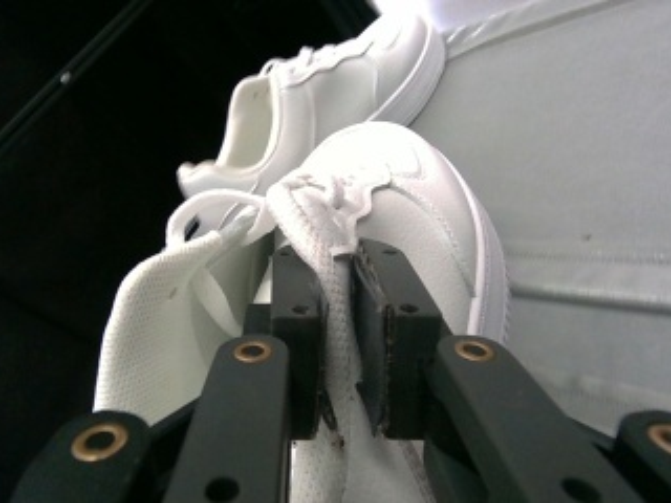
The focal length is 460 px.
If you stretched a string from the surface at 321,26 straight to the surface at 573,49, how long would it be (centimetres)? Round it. Approx. 129 centimetres
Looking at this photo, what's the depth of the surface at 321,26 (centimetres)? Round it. Approx. 144 centimetres
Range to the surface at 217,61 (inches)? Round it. Approx. 55 inches
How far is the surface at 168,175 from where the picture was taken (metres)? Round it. Approx. 1.35 metres
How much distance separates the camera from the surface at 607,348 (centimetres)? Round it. Approx. 19 centimetres
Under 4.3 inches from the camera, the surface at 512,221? No
